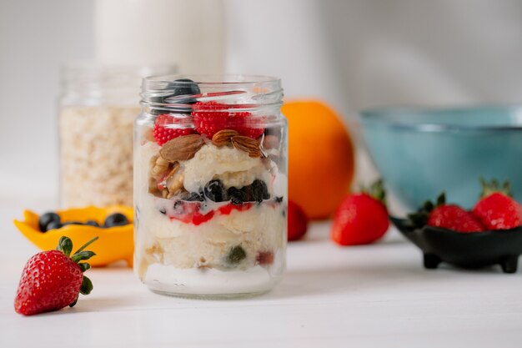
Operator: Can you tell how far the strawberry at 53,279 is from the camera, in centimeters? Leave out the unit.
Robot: 61
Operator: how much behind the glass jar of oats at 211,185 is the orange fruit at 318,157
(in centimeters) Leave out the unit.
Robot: 25
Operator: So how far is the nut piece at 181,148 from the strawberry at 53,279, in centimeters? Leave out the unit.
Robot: 9
